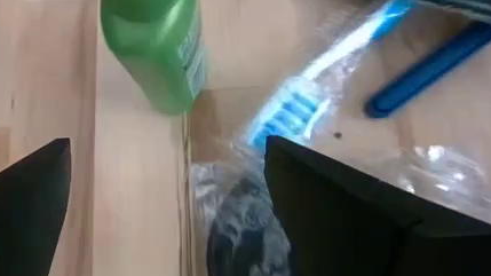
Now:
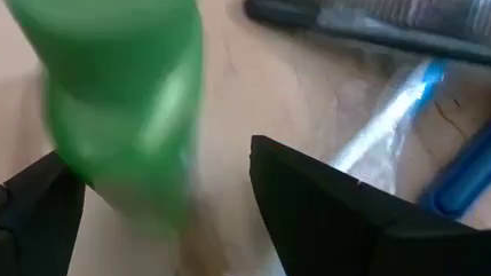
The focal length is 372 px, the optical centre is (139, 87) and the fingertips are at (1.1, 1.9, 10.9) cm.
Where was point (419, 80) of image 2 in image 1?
[381, 14]
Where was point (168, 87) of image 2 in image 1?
[170, 13]
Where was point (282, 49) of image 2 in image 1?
out of view
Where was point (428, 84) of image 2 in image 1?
[389, 17]
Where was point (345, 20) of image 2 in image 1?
out of view
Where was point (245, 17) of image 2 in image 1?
out of view
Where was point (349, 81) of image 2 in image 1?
[335, 11]
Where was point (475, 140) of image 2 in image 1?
[416, 62]
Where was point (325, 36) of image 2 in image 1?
out of view
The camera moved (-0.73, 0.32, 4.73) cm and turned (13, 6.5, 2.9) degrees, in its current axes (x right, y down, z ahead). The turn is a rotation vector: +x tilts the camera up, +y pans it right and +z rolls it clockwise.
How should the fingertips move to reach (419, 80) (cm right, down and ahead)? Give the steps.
Same point in image 1: (381, 14)
Lens distortion: small
With the camera's turn undone = (381, 14) rotated by (-13, -6.5, -2.9) degrees = (319, 91)
Parallax in x = 319 - 419 = -100 px
Pixels from centre = 319 - 139 = 180 px
Depth = (focal length * move right - pixels from centre * move ahead) / parallax = (372 * (-0.73) - 180 * 4.73) / (-100) = (-271.56 - 851.4) / (-100) = -1122.96 / (-100) = 11.2 cm
Right of the camera = (x - centre x) * depth / focal length = (419 - 139) * 11.2 / 372 = 8.4 cm
Down from the camera = (y - centre y) * depth / focal length = (80 - 87) * 11.2 / 372 = -0.2 cm
Offset = (right, down, depth) - fingertips = (8.4, -0.2, 11.2) - (1.1, 1.9, 10.9) = (7.3, -2.1, 0.3) cm
Would closing now pinch that exact spot? no
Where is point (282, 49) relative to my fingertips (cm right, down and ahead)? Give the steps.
Same point in image 1: out of view, so can't triangulate
Estimated depth: about 14.5 cm
Right of the camera = (x - centre x) * depth / focal length = (282 - 139) * 14.5 / 372 = 5.6 cm
Down from the camera = (y - centre y) * depth / focal length = (49 - 87) * 14.5 / 372 = -1.5 cm
Offset = (right, down, depth) - fingertips = (5.6, -1.5, 14.5) - (1.1, 1.9, 10.9) = (4.5, -3.4, 3.6) cm
Would closing now pinch that exact spot? no
